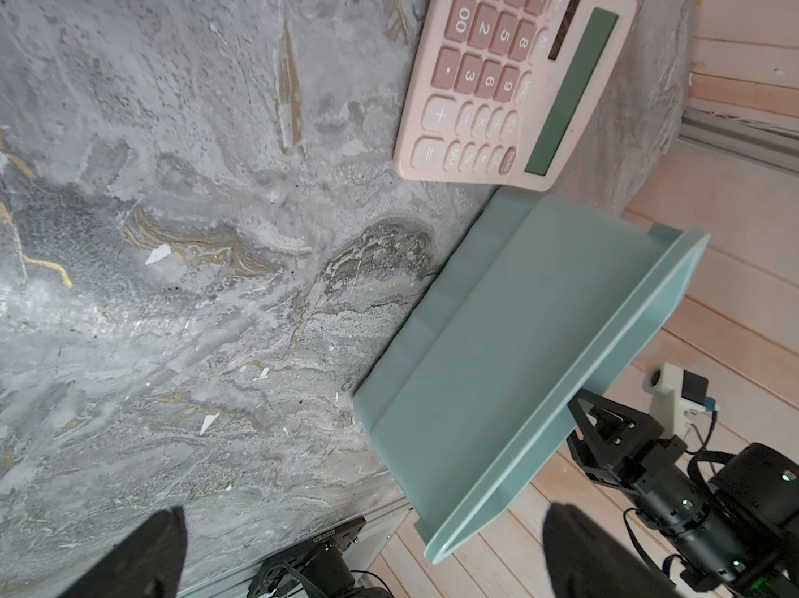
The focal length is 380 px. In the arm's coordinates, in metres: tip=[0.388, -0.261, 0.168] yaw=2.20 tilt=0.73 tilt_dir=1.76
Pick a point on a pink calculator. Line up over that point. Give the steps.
Pink calculator: pixel (526, 27)
Going straight down, the gripper lands at: (165, 240)
Offset right in the picture ≈ 0.214 m
Offset up in the picture ≈ 0.061 m
Picture right, in the arm's axes = (cos(yaw), sin(yaw)) = (cos(2.20), sin(2.20)) = (-0.589, 0.808)
Picture up, in the arm's axes = (-sin(yaw), cos(yaw)) = (-0.808, -0.589)
Move = offset right × picture right + offset up × picture up = 0.214 × (-0.589, 0.808) + 0.061 × (-0.808, -0.589) = (-0.175, 0.137) m
Goal = tip + move = (0.388, -0.261) + (-0.175, 0.137) = (0.213, -0.124) m
Length of the move = √((-0.175)² + 0.137²) = 0.222 m
Already lined up (within 0.02 m)? 0.222 ≥ 0.02, so no
